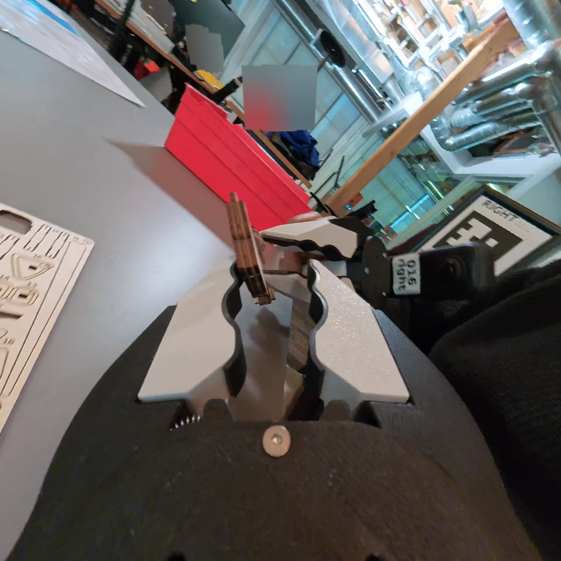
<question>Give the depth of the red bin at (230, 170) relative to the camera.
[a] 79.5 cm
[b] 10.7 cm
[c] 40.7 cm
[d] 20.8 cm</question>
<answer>c</answer>
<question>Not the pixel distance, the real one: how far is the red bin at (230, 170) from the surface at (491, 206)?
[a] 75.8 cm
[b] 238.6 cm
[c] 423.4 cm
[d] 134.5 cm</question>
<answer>a</answer>
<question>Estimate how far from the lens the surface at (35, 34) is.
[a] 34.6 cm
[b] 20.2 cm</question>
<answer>a</answer>
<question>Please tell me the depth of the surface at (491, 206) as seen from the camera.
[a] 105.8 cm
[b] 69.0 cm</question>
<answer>b</answer>
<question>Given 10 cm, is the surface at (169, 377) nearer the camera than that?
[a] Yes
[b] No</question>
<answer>a</answer>
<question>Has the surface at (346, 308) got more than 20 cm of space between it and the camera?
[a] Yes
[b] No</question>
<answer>b</answer>
